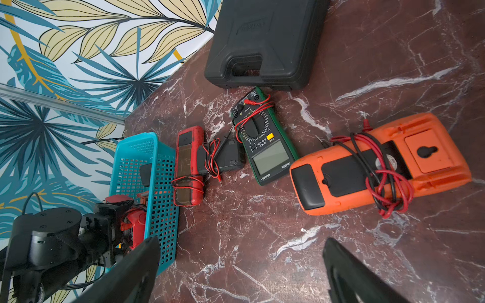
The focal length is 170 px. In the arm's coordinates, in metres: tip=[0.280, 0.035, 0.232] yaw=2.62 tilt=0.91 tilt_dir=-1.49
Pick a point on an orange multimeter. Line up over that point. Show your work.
Orange multimeter: pixel (425, 157)
Going straight down, the gripper lands at: (315, 217)
Offset right in the picture ≈ 0.119 m
Offset up in the picture ≈ 0.065 m
Picture right, in the arm's axes = (cos(yaw), sin(yaw)) = (cos(2.62), sin(2.62)) = (-0.867, 0.498)
Picture up, in the arm's axes = (-sin(yaw), cos(yaw)) = (-0.498, -0.867)
Move = offset right × picture right + offset up × picture up = 0.119 × (-0.867, 0.498) + 0.065 × (-0.498, -0.867) = (-0.136, 0.003) m
New position = tip + move = (0.280, 0.035) + (-0.136, 0.003) = (0.144, 0.038) m
Distance to move = √((-0.136)² + 0.003²) = 0.136 m
Lined up to begin with (within 0.02 m)? 0.136 ≥ 0.02, so no
